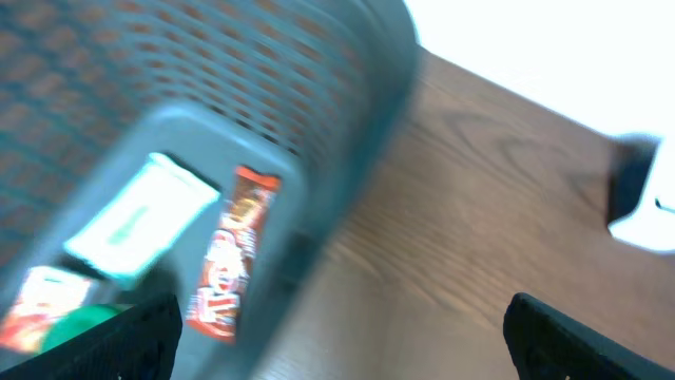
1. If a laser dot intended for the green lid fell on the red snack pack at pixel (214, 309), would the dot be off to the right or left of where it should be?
right
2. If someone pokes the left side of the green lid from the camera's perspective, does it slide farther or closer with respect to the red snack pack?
closer
